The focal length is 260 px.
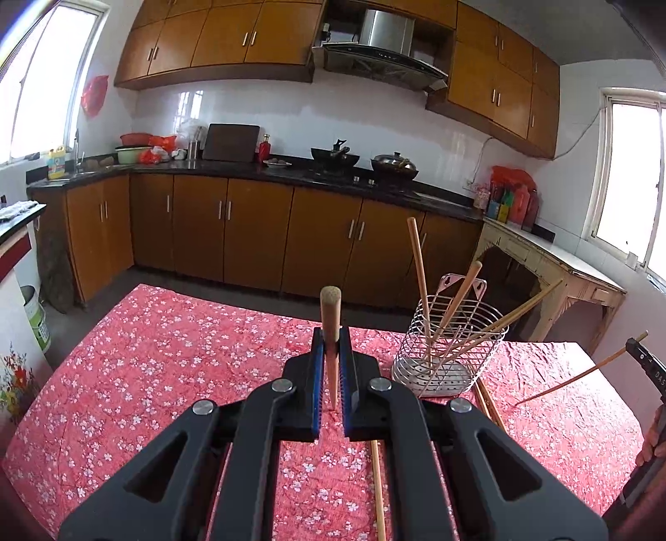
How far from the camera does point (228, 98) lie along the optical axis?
4.978 feet

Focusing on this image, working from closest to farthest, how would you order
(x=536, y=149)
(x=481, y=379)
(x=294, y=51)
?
(x=481, y=379)
(x=294, y=51)
(x=536, y=149)

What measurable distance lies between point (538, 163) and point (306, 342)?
2417 millimetres

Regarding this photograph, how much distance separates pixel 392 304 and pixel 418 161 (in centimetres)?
108.6

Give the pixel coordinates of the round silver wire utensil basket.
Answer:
(451,358)

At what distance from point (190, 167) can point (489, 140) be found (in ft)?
7.362

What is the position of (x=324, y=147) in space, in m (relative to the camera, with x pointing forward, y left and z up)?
(1.711, 0.056, 0.886)

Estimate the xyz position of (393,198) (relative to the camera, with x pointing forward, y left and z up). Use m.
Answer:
(1.335, -0.336, 0.391)

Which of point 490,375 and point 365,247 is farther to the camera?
point 365,247

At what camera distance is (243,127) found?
1576 millimetres

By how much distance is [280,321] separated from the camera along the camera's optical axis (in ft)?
1.398

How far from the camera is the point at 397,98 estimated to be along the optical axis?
1.554m

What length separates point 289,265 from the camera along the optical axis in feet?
4.903

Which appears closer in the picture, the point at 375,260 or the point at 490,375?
the point at 490,375

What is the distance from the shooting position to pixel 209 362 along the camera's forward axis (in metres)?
0.310

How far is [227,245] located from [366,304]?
3.063 ft

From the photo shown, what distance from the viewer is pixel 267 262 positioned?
148.2cm

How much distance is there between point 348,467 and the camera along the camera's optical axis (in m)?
0.215
